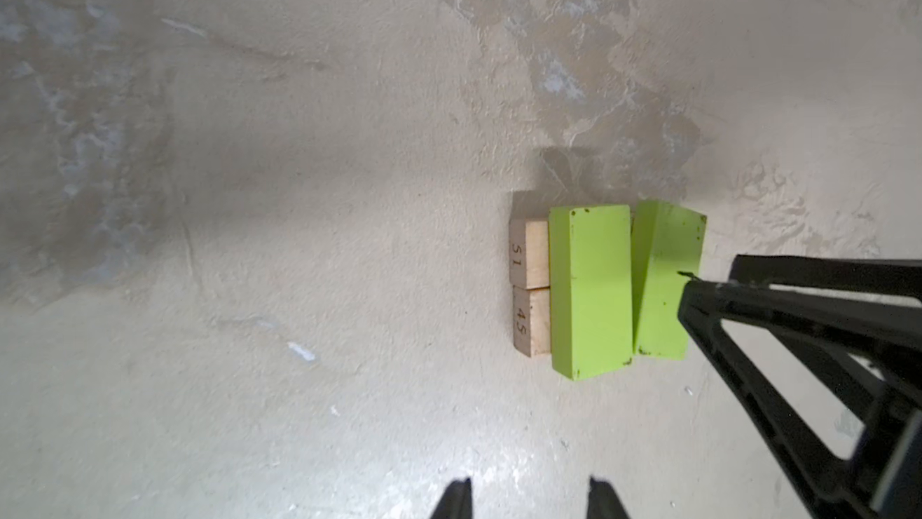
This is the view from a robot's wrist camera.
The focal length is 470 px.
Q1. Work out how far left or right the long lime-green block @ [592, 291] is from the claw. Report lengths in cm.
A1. Probably 2.5 cm right.

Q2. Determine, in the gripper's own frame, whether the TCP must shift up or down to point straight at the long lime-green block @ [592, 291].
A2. It's down in the gripper's frame.

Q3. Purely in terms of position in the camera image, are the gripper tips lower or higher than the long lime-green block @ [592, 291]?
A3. The gripper tips are lower in the camera image.

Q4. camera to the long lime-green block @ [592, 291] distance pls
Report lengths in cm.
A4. I'd say 17.9 cm.

